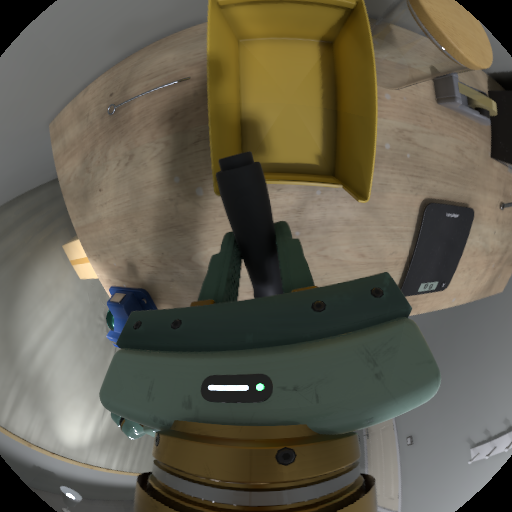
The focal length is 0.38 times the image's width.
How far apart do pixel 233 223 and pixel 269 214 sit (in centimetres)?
2.4

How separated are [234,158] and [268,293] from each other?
10.1 cm

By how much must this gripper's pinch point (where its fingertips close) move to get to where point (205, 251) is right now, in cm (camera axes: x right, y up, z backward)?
(-9.8, -0.6, -21.4)

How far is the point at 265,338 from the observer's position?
0.053 m

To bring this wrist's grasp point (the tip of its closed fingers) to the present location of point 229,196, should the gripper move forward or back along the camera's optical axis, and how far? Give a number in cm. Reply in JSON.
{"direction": "back", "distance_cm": 4.0}

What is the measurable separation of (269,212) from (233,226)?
0.99 inches

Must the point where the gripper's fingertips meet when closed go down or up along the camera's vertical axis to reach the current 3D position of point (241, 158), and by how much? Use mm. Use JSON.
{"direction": "up", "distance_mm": 42}

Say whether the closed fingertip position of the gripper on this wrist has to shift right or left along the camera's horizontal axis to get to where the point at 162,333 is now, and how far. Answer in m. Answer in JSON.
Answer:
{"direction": "left", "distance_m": 0.036}

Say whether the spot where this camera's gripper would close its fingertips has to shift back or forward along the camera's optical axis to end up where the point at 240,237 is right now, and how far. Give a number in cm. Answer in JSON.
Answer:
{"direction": "back", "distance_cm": 2.4}

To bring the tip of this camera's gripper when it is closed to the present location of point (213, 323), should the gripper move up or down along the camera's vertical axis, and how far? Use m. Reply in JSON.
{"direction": "down", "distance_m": 0.037}

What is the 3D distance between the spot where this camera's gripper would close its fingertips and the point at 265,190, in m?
0.044

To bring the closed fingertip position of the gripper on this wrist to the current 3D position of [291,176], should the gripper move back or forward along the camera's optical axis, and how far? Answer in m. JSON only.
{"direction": "forward", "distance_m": 0.087}

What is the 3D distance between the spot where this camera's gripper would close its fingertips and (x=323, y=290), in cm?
9.5

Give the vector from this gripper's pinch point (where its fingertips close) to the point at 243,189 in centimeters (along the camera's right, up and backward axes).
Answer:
(-0.9, 2.4, 4.4)

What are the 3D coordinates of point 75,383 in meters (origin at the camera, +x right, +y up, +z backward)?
(-1.539, -1.087, -0.887)

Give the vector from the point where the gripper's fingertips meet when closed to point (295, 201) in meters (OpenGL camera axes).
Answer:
(0.061, 0.071, -0.143)

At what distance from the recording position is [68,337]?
97.1 cm

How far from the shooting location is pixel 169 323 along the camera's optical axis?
0.216 ft

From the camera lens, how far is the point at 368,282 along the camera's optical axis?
6.0 centimetres

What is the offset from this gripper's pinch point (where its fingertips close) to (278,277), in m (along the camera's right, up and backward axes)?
(0.016, -0.031, 0.002)
